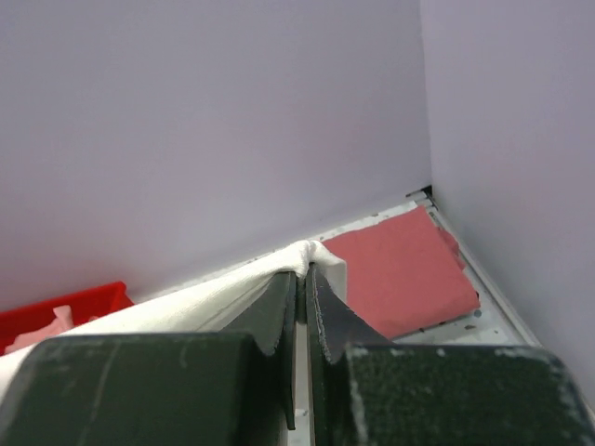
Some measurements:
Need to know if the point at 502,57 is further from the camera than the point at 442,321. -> no
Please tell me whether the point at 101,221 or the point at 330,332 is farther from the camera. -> the point at 101,221
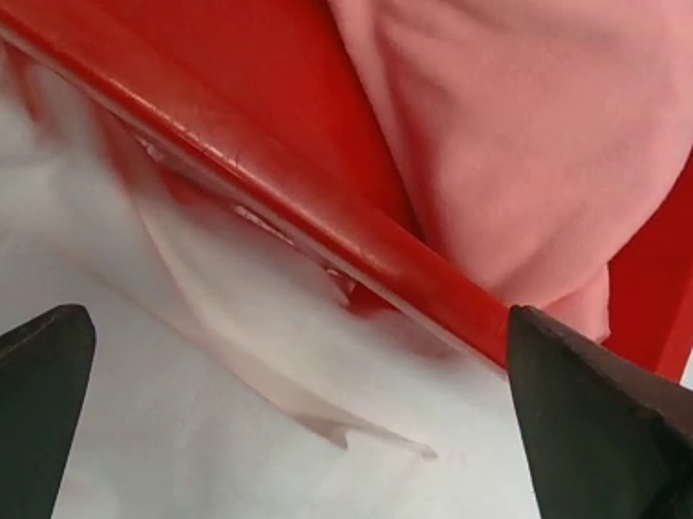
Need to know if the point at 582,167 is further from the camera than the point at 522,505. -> no
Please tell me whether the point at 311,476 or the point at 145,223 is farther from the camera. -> the point at 311,476
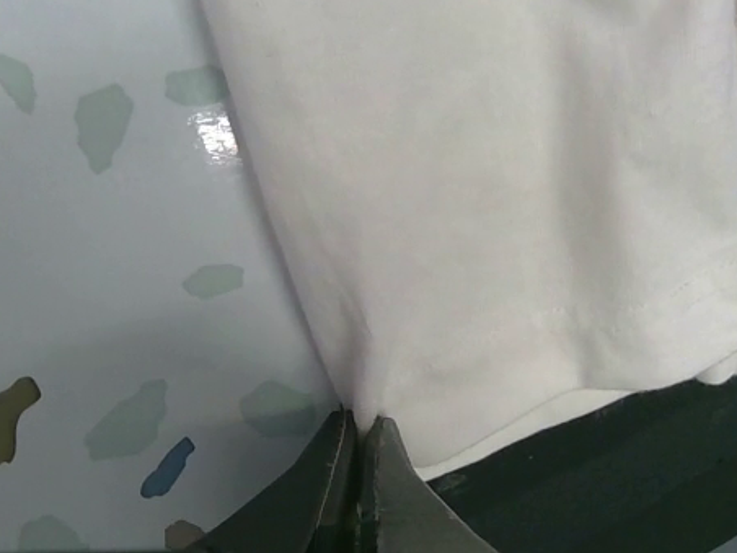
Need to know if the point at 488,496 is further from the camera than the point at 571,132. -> yes
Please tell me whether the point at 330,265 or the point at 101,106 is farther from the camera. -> the point at 330,265
